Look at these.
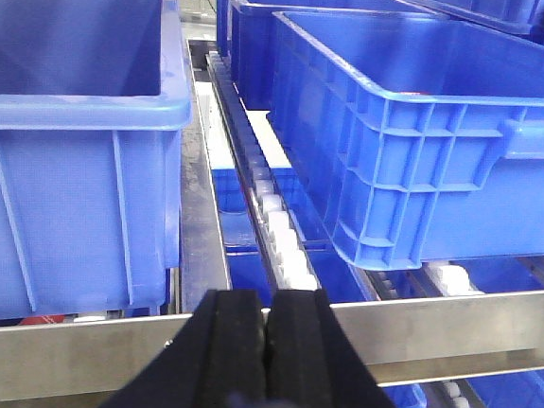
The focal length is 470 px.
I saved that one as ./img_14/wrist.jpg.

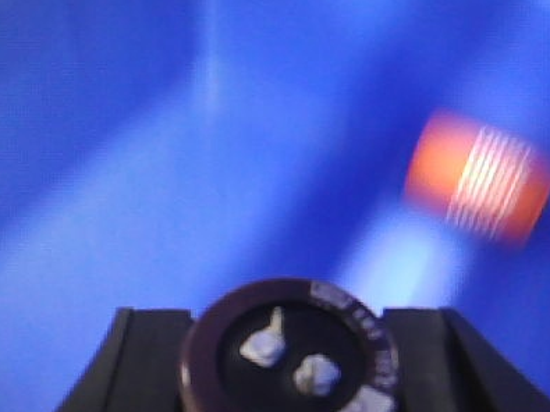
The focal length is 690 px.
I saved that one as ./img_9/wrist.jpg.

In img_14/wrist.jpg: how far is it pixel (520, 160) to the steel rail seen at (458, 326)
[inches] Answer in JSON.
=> {"estimate_in": 5.8}
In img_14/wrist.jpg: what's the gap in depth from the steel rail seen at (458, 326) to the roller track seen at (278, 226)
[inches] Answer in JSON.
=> {"estimate_in": 3.2}
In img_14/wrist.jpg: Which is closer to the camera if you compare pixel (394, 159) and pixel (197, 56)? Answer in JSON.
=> {"estimate": "pixel (394, 159)"}
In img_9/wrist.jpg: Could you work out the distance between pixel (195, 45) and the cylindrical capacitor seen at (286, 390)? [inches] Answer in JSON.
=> {"estimate_in": 15.4}
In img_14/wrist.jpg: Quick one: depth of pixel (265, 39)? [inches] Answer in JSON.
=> {"estimate_in": 27.7}
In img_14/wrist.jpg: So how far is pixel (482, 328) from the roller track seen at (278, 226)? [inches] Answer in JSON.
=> {"estimate_in": 7.9}
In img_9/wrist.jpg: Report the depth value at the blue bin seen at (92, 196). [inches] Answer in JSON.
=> {"estimate_in": 15.4}
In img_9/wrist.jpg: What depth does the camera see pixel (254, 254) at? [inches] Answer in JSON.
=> {"estimate_in": 15.1}
